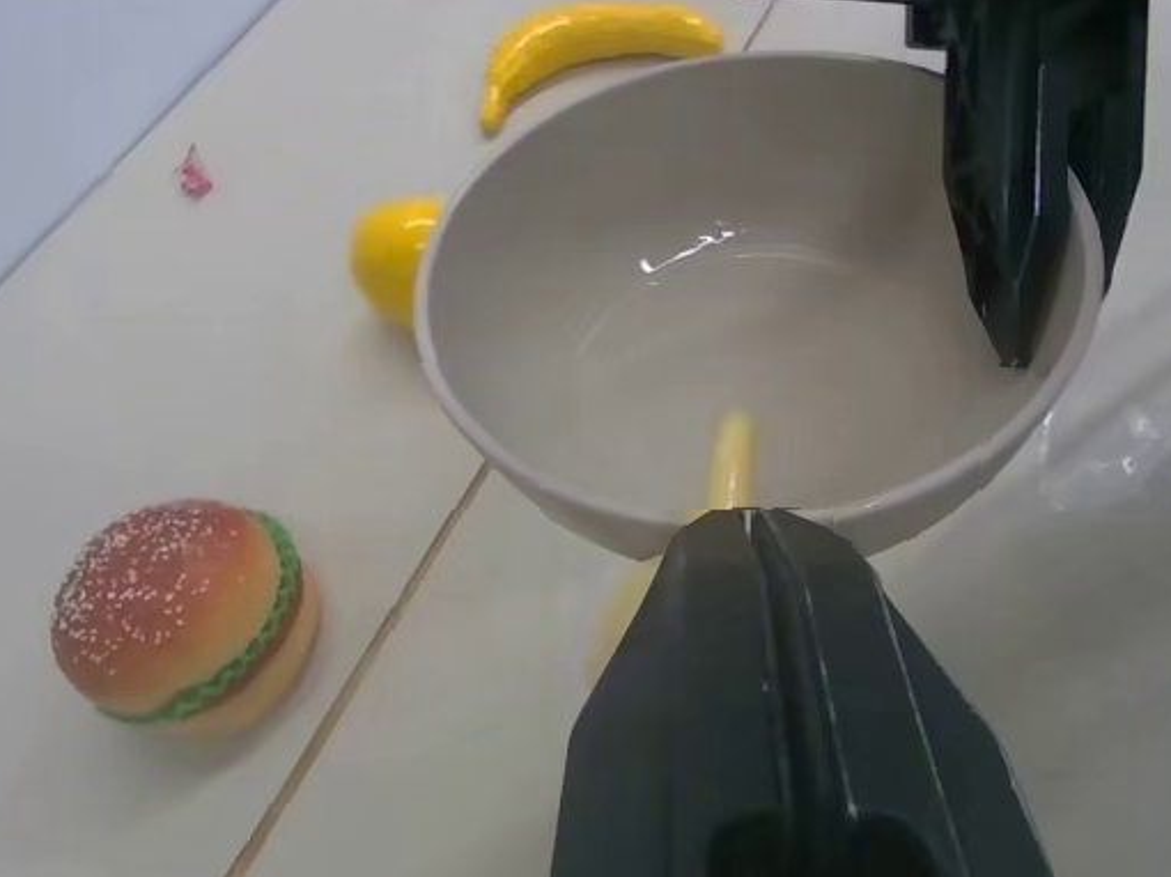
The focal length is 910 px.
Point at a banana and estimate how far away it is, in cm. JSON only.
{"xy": [561, 37], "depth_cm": 50.9}
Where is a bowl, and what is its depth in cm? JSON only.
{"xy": [719, 237], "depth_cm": 21.1}
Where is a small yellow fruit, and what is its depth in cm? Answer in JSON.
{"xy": [389, 244], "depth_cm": 37.5}
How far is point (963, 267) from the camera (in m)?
0.18
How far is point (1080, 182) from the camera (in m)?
0.17
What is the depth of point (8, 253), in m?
0.54
